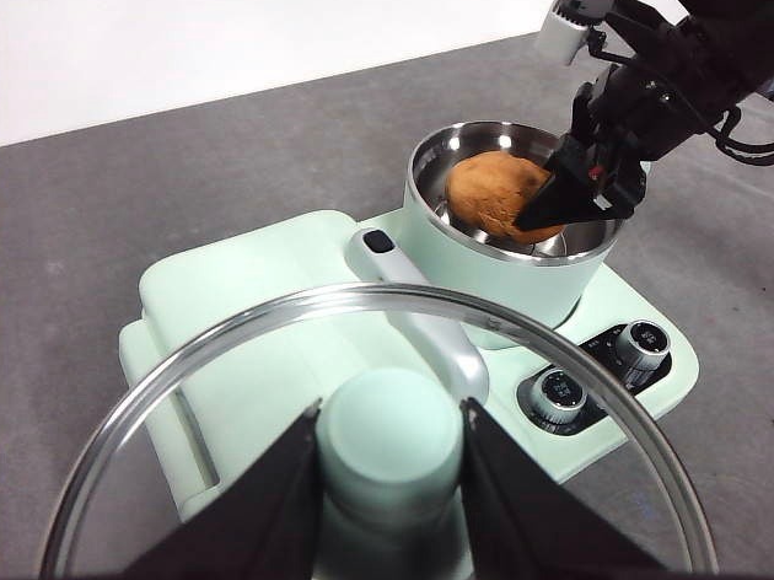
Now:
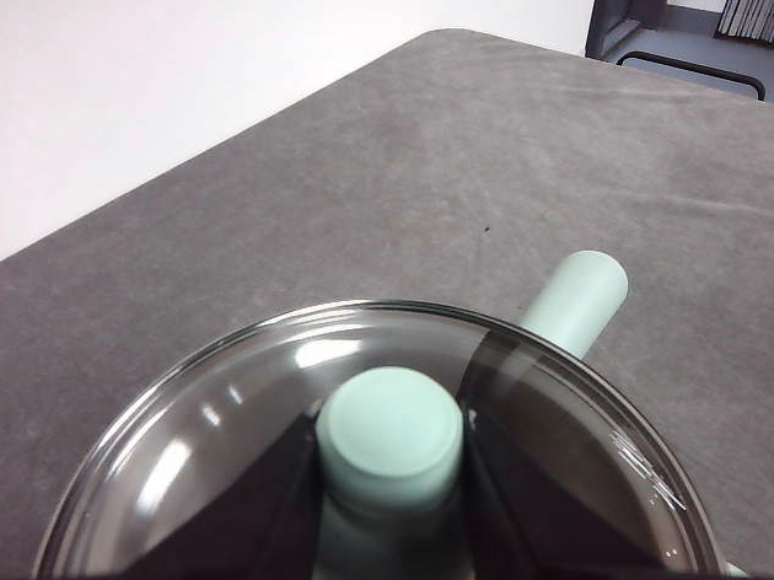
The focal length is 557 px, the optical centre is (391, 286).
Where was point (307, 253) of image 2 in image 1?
hidden
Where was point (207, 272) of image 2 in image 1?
[412, 125]
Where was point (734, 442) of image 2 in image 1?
[687, 295]
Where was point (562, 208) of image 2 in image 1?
hidden
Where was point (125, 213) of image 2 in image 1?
[369, 78]
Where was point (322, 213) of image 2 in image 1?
[489, 114]
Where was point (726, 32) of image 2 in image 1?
out of view
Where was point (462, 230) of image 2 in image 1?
hidden
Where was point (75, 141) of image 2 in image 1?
[359, 24]
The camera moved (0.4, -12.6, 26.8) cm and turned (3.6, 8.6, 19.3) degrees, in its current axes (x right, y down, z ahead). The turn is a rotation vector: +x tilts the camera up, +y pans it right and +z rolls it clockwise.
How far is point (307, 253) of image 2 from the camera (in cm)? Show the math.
Same point in image 1: hidden, so can't triangulate
Depth by eye ~ 43.9 cm
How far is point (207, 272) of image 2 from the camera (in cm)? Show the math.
Same point in image 1: (412, 125)
Lens distortion: small
Without the rotation = (412, 125) rotated by (-3.6, -8.6, -19.3) degrees = (281, 176)
Disparity in y = 176 - 272 = -96 px
Pixels from centre = 176 - 286 = -110 px
Depth = (focal length * move down - pixels from centre * move ahead) / disparity = (557 * (-12.6) - (-110) * 26.8) / (-96) = (-7018.2 - (-2948)) / (-96) = -4070.2 / (-96) = 42.4 cm
